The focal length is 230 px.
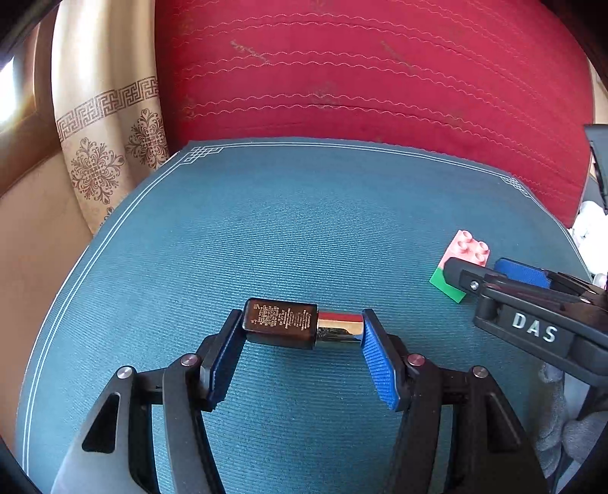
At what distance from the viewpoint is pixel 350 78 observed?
1.233ft

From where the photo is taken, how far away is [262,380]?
0.117 m

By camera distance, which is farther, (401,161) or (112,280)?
(401,161)

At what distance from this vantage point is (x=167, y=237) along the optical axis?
0.207 m

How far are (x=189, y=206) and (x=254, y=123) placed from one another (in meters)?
0.302

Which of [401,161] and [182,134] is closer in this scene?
[401,161]

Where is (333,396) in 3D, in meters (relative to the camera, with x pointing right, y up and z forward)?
(0.019, -0.078, 0.111)

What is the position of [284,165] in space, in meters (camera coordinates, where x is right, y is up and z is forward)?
(-0.022, 0.126, 0.316)

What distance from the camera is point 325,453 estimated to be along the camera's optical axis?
0.087 m

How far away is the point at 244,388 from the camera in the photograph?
113mm

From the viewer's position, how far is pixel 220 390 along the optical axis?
0.234 ft

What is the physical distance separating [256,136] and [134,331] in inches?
17.94

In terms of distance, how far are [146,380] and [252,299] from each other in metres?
0.064

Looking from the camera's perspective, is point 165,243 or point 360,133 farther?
point 360,133

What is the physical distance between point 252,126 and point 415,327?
486mm

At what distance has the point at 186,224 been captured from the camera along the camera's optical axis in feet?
0.725

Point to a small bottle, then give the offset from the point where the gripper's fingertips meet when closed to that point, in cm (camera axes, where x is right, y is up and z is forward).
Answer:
(281, 324), offset (-0.8, 0.2, -2.6)

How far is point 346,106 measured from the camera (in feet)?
1.361
